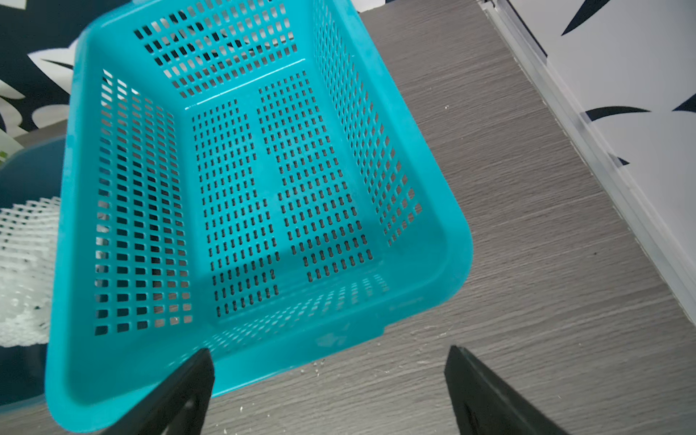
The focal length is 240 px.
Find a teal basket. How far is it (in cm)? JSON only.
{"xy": [264, 228], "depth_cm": 26.5}
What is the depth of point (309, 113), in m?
0.305
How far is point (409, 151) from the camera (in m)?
0.151
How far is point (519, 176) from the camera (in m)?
0.241
